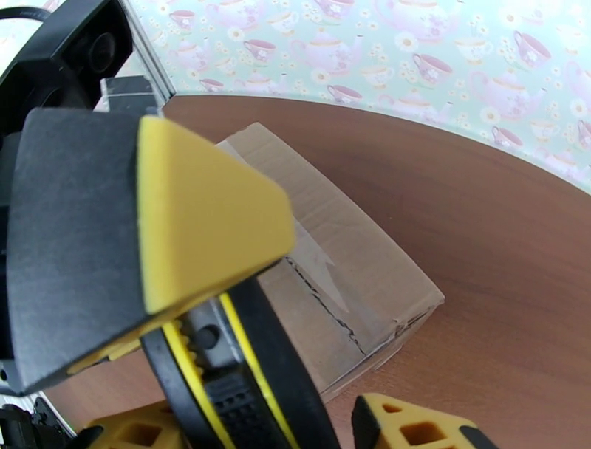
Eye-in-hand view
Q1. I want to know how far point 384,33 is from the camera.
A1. Roughly 38 cm from the viewpoint.

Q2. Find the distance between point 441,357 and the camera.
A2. The depth is 30 cm.

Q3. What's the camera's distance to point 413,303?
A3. I'd say 18 cm.

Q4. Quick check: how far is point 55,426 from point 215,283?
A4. 53 cm

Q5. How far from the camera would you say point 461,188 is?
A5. About 39 cm.

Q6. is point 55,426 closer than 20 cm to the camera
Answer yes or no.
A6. no

